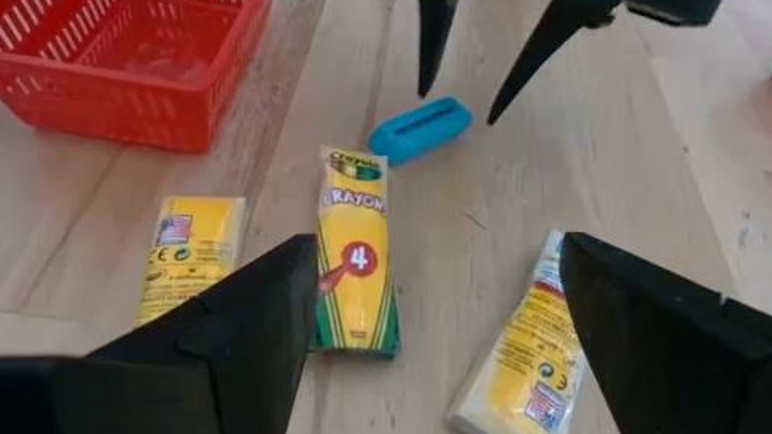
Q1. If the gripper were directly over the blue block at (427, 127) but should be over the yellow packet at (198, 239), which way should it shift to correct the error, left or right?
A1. left

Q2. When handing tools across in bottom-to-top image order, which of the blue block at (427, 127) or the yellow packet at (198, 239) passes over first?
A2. the yellow packet

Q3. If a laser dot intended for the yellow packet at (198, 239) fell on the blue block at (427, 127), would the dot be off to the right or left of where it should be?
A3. right

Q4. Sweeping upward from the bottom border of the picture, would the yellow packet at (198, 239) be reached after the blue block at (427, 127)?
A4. no

